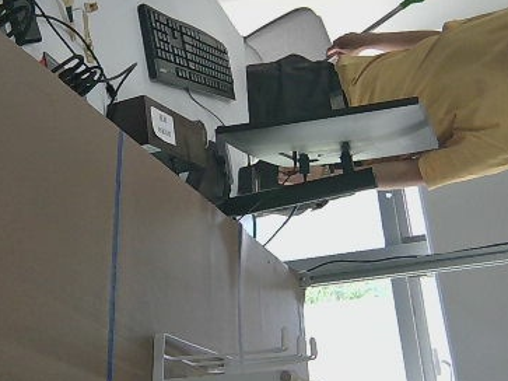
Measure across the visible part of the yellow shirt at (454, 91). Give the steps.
Actual size ≈ 37.4 cm
Edge pixels: (436, 37), (481, 174)
Size in pixels = √((481 − 436)² + (174 − 37)²) = 144 px
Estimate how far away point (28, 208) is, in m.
0.637
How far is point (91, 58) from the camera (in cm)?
101.7
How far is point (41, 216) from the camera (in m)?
0.651
